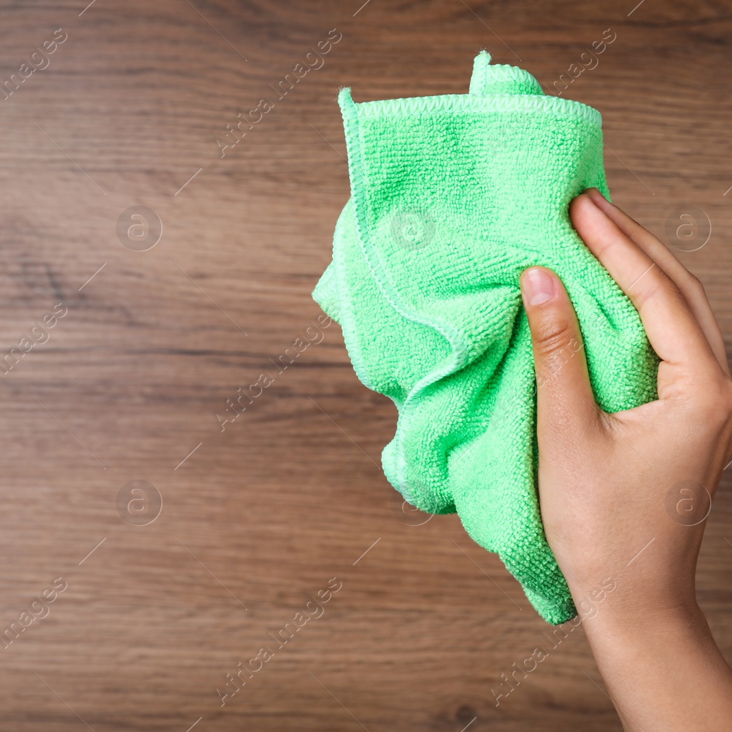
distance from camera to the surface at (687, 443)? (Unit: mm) About 385 mm.
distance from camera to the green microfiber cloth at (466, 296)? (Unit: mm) About 391 mm.
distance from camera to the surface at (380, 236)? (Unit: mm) About 387 mm.
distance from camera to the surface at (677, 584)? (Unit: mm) About 400 mm.
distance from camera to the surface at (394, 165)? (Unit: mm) About 382 mm.
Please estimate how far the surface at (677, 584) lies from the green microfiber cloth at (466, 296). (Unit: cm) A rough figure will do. They're about 14 cm apart.
